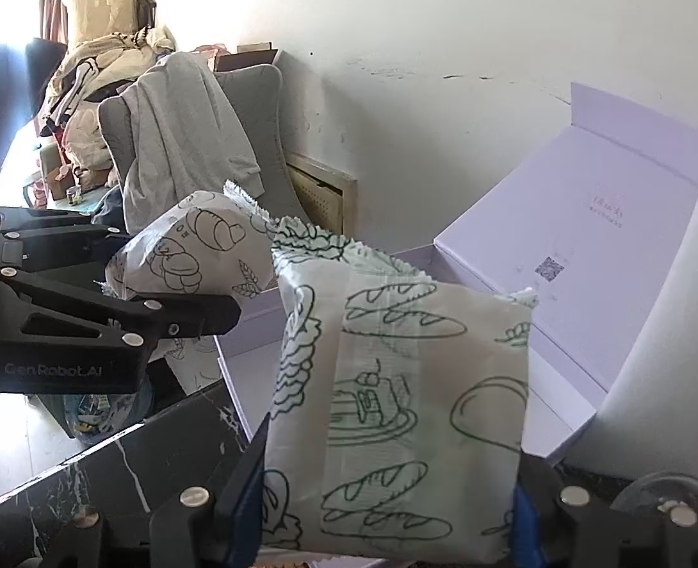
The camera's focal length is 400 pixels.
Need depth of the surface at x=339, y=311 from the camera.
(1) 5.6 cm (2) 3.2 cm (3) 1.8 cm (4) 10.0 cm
4
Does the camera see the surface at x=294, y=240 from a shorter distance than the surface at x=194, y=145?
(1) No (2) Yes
2
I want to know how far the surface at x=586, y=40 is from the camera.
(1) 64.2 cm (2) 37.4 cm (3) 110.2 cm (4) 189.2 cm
2
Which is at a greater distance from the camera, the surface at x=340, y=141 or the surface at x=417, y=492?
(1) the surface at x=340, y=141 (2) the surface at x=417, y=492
1
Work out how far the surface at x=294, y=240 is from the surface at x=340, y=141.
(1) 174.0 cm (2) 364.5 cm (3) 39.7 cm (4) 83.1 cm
4
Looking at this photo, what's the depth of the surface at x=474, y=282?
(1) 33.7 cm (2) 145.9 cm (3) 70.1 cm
1
